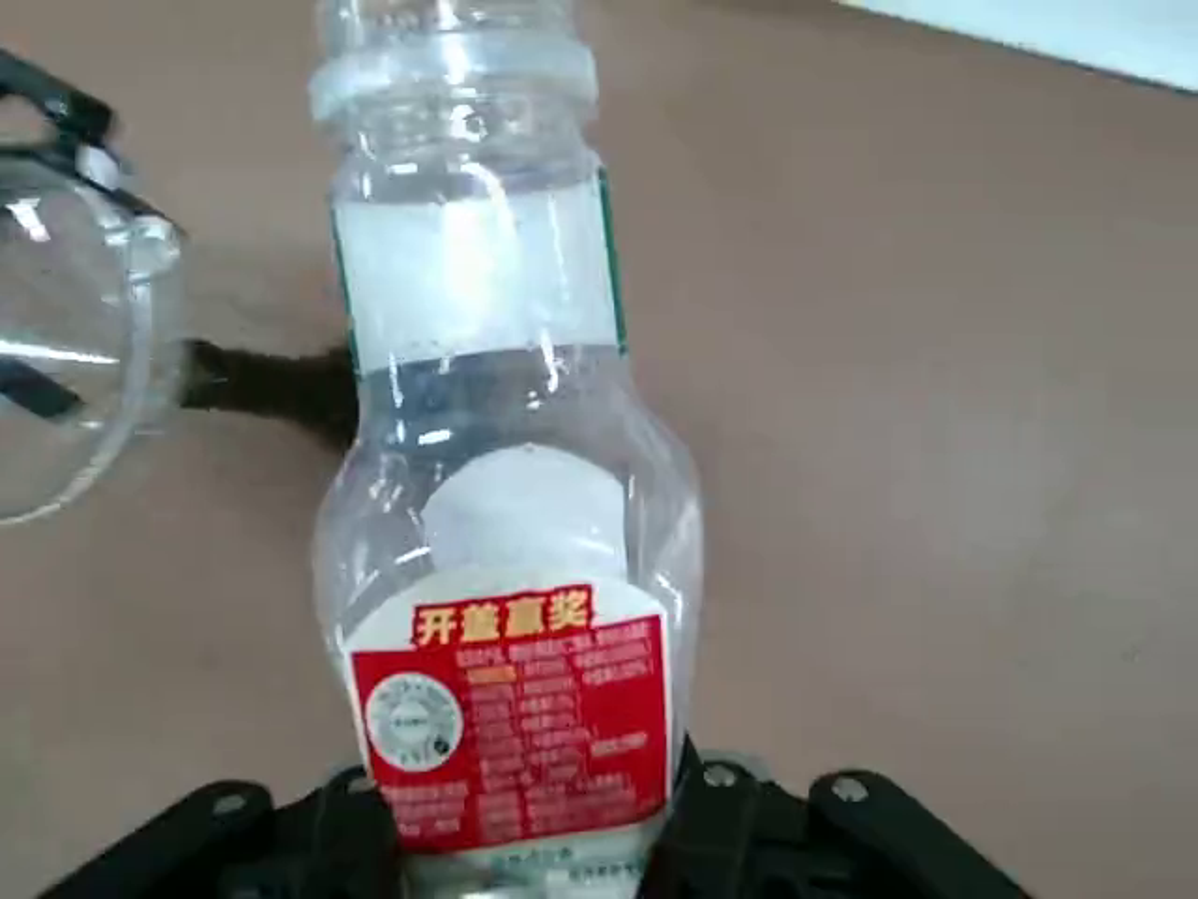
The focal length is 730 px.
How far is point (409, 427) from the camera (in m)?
0.099
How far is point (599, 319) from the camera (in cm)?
10.3
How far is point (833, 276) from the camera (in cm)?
54.1
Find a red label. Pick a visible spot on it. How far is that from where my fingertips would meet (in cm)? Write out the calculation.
Where the fingertips would meet: pixel (561, 706), depth ~ 15.6 cm
Red label: pixel (517, 729), depth ~ 8.9 cm
Forward = object depth - fingertip depth = 8.9 - 15.6 = -6.7 cm
Right of the fingertips ~ -0.2 cm
Down from the fingertips ~ -2.0 cm
Straight-line distance = sqrt(forward**2 + right**2 + down**2) = sqrt((-6.7)**2 + (-0.2)**2 + (-2.0)**2) = 7.0 cm
